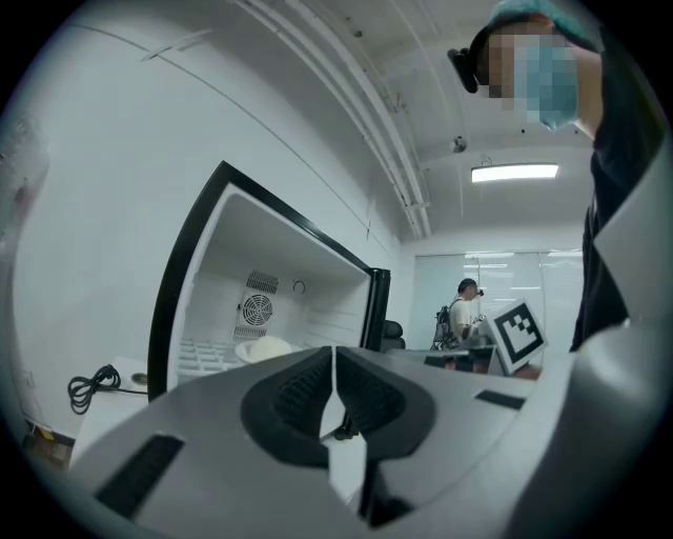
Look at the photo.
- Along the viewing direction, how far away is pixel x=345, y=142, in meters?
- 1.518 meters
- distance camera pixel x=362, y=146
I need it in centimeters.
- 181.1 centimeters
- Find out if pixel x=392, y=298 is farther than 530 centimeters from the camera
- No
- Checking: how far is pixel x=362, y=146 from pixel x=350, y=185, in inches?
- 31.2 inches
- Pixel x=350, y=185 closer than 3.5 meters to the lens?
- Yes
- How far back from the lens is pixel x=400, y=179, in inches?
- 66.7 inches
